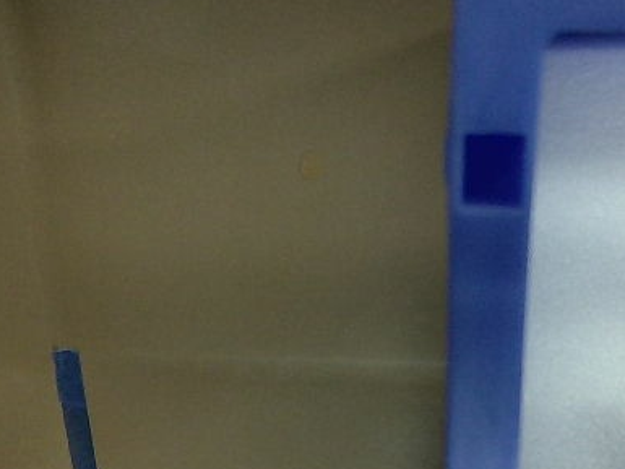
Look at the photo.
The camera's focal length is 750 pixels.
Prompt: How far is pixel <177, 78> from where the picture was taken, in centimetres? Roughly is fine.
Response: Approximately 25 centimetres.

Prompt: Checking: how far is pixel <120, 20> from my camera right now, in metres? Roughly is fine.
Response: Approximately 0.25 metres.

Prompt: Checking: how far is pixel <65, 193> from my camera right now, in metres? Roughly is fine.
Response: Approximately 0.27 metres.

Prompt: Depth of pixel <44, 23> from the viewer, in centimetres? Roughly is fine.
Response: Approximately 25 centimetres.

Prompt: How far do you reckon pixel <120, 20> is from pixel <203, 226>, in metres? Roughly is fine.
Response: Approximately 0.07 metres.

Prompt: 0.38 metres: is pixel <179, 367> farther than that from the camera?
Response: No.

